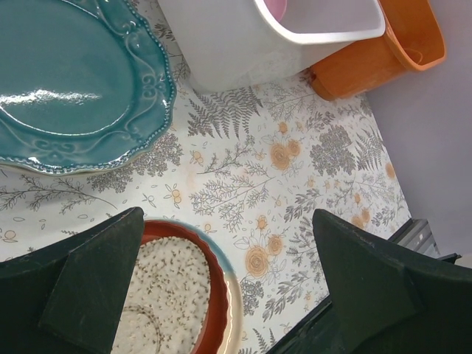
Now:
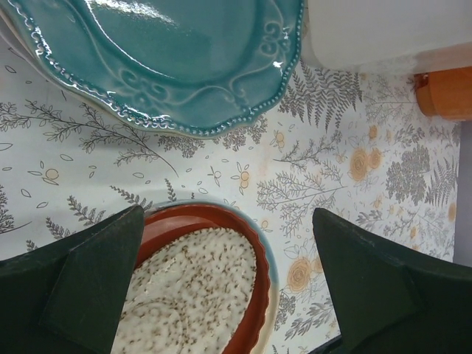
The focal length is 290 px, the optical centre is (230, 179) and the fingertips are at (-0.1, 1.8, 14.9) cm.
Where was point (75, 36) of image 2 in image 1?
out of view
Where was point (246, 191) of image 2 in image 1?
[181, 204]
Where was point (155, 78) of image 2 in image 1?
[64, 139]
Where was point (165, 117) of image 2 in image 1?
[76, 163]
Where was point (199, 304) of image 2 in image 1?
[164, 304]
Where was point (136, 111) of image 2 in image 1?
[52, 165]
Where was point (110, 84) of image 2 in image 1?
[28, 152]
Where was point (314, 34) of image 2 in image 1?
[194, 71]
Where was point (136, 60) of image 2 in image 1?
[46, 130]
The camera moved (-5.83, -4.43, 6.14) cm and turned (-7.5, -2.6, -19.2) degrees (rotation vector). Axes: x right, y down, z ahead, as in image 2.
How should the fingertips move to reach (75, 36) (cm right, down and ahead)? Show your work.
Same point in image 1: out of view, so can't triangulate
Estimated depth: about 13.8 cm
Right of the camera: about -7.5 cm
Down from the camera: about -6.9 cm
Offset = (right, down, depth) - fingertips = (-7.5, -6.9, 13.8) - (-0.1, 1.8, 14.9) = (-7.4, -8.7, -1.1) cm
Would closing now pinch that exact spot? no
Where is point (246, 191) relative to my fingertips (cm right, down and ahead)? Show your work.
Same point in image 1: (181, 204)
Lens distortion: small
Without the rotation = (181, 204) rotated by (7.5, 2.6, 19.2) degrees = (195, 151)
Shift in x = 195 - 246 = -51 px
Pixels from centre = 195 - 230 = -35 px
Depth = (focal length * move right - pixels from centre * move ahead) / shift = (290 * (-5.83) - (-35) * 6.14) / (-51) = (-1690.7 - (-214.9)) / (-51) = -1475.8 / (-51) = 28.9 cm
Right of the camera = (x - centre x) * depth / focal length = (246 - 230) * 28.9 / 290 = 1.6 cm
Down from the camera = (y - centre y) * depth / focal length = (191 - 179) * 28.9 / 290 = 1.2 cm
Offset = (right, down, depth) - fingertips = (1.6, 1.2, 28.9) - (-0.1, 1.8, 14.9) = (1.7, -0.6, 14.0) cm
Would closing now pinch that exact spot? no
